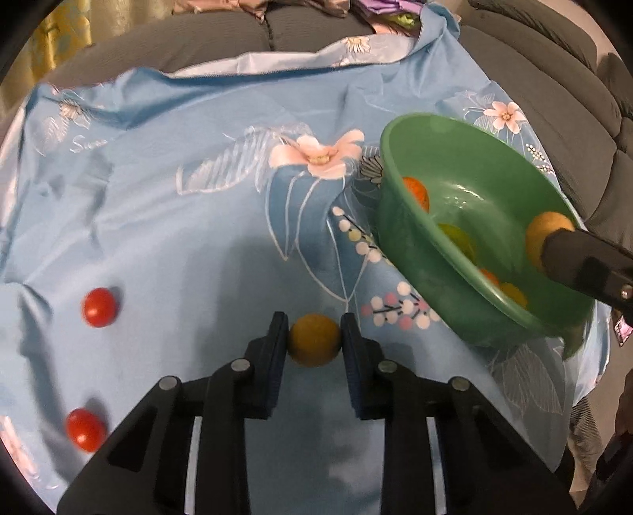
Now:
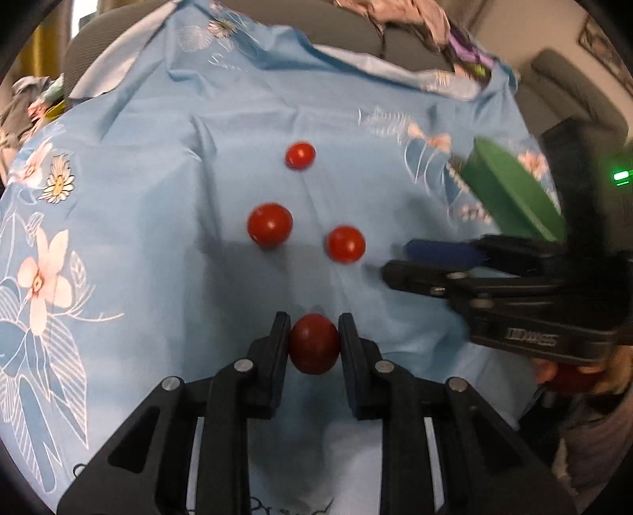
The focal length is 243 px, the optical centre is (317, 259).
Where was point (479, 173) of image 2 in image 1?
[394, 216]
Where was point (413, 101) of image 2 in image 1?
[319, 89]
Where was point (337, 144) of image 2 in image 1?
[153, 246]
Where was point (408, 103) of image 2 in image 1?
[310, 94]
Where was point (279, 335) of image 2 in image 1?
on the gripper
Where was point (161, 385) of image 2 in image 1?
on the gripper
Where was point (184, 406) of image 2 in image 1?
on the gripper
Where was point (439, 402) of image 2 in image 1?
on the gripper
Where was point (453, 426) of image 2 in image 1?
on the gripper
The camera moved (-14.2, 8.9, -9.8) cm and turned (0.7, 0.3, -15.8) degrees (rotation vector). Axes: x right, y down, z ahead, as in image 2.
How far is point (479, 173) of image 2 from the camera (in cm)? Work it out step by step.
Same point in image 1: (394, 216)
Lens distortion: too large to triangulate
Depth ≈ 22.1 cm
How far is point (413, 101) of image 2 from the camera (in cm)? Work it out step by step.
Same point in image 1: (319, 89)
Lens distortion: too large to triangulate
Depth ≈ 44.7 cm
